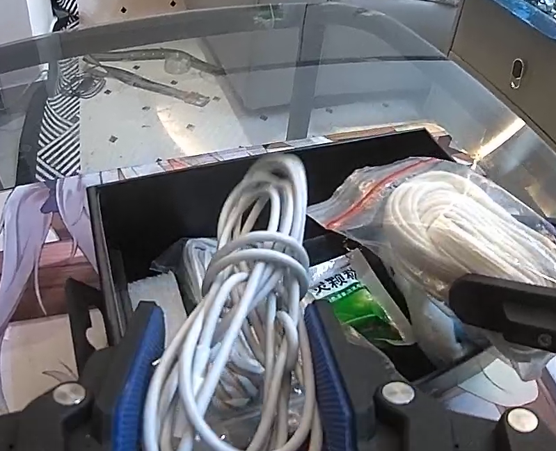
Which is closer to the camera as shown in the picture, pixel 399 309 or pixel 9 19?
pixel 399 309

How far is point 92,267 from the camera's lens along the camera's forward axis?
8.92 inches

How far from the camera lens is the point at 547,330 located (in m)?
0.10

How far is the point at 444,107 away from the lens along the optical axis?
417mm

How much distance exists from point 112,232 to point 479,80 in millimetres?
873

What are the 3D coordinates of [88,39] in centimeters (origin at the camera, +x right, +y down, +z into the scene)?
(-21.8, -21.7, 42.7)

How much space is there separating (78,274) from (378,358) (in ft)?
0.61

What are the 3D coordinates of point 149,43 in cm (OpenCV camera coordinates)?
(-14.8, -21.5, 45.4)

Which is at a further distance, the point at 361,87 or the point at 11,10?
the point at 11,10

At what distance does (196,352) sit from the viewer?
3.78 inches

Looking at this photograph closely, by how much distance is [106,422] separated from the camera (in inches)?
2.80

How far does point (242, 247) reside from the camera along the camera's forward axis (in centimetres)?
12.2

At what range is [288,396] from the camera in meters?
0.11

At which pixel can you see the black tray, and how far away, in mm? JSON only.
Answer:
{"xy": [126, 226], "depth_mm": 188}

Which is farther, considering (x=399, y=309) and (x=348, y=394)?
(x=399, y=309)

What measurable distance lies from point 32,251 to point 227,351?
18.6 centimetres

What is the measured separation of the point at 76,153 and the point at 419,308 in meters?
0.27

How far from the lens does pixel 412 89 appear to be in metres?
0.44
